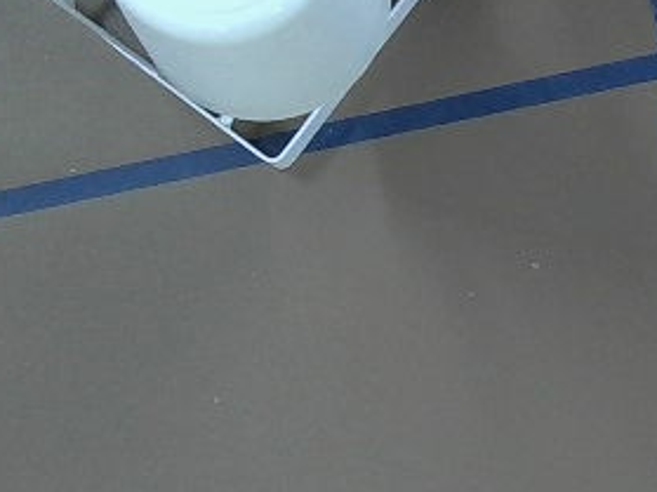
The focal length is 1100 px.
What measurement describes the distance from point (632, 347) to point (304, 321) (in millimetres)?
122

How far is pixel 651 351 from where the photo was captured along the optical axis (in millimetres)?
389

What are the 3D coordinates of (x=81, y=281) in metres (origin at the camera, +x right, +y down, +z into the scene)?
(-0.092, 0.013, 0.434)

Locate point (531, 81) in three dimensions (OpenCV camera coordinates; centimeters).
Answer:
(7.6, -6.2, 40.7)

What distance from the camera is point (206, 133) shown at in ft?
1.41

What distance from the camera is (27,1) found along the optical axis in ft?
1.47

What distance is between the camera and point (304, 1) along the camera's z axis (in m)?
0.27

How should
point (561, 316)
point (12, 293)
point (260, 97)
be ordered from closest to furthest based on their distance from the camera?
point (260, 97), point (561, 316), point (12, 293)

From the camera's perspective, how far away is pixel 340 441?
1.342ft

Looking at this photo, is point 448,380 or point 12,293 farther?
point 12,293

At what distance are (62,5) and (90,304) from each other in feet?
0.37

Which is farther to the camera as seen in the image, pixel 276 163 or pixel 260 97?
pixel 276 163

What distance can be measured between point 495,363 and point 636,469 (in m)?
0.06

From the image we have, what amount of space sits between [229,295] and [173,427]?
0.05 m

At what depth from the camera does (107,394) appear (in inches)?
16.83

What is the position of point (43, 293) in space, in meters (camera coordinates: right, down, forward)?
(-0.106, 0.018, 0.436)

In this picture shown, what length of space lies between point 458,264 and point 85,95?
0.517ft

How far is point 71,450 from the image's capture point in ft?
1.41

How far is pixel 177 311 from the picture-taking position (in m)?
0.42

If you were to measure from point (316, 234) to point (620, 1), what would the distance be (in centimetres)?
14.4

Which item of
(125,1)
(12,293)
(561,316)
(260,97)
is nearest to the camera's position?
(125,1)

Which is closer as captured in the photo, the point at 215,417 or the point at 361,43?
the point at 361,43

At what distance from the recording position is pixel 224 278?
16.65 inches
